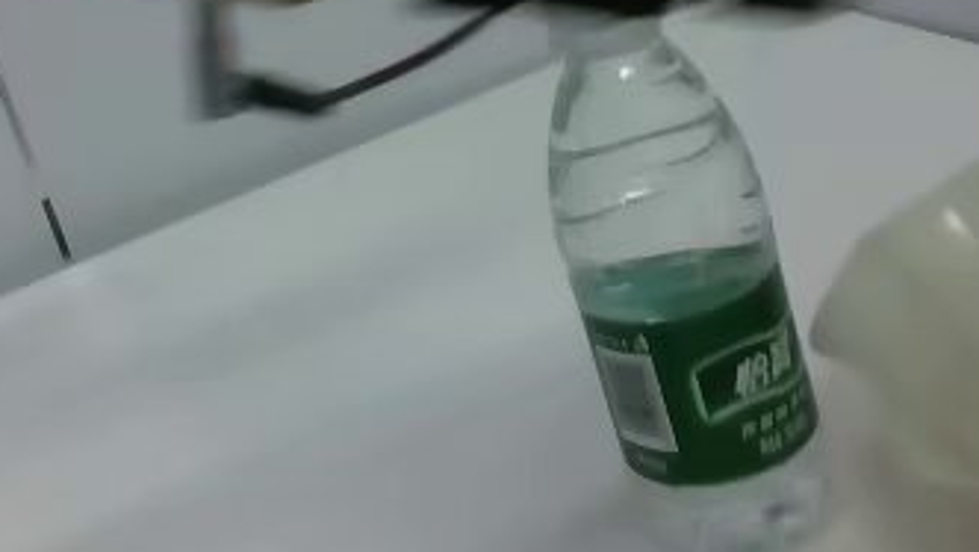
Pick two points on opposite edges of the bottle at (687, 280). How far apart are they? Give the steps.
Physical size ≈ 5.6 cm
Opposite edges: (583, 307), (778, 258)
Size in the image = √((778 - 583)² + (307 - 258)²) = 201 px
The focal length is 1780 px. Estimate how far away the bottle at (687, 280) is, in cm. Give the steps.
Depth = focal length × physical size / size in the image = 1780 × 5.6 / 201 = 49.6 cm
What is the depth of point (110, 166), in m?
0.936
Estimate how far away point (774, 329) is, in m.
0.499
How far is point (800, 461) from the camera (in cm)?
51.1
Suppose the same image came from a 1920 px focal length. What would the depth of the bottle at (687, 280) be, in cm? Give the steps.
Depth = focal length × physical size / size in the image = 1920 × 5.6 / 201 = 53.5 cm
